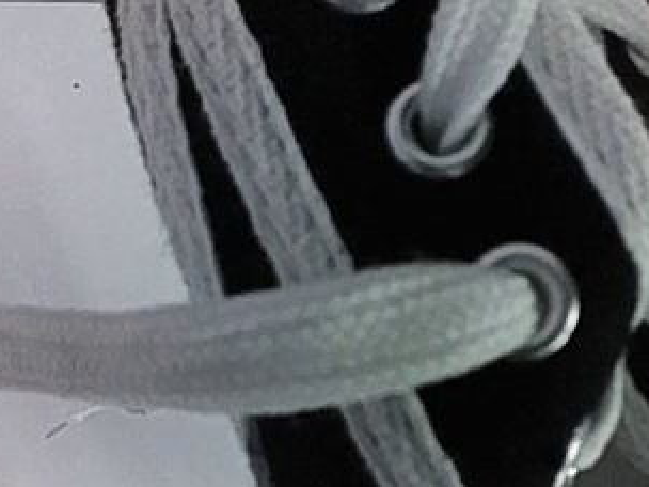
Can you tell if pixel 287,421 is more than 3cm away from the camera?
Yes.

Camera-to-pixel 515,443 range? [cm] No need to be exact. Leave out the unit.
6

Give me the depth of pixel 558,451. [cm] No need to be exact. Leave out the unit.
6

What's the distance from my viewpoint to pixel 293,161? [cm] No need to be exact. Leave out the unit.
6

